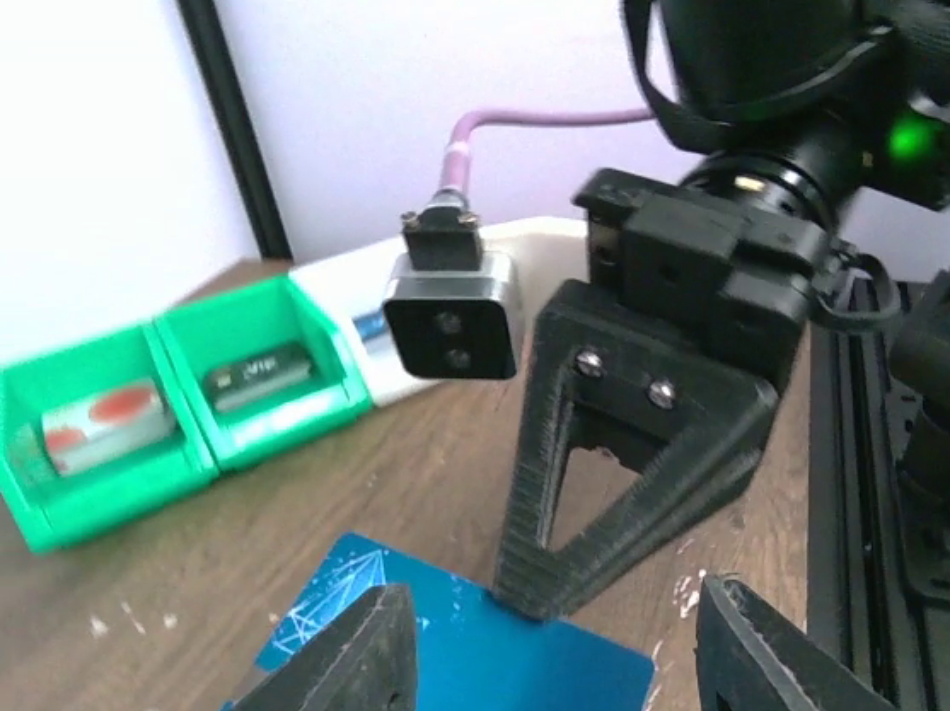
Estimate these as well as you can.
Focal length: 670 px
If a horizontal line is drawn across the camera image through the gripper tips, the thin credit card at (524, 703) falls below it.
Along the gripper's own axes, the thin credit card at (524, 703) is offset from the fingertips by 0.7 centimetres left, 5.0 centimetres down and 2.7 centimetres forward.
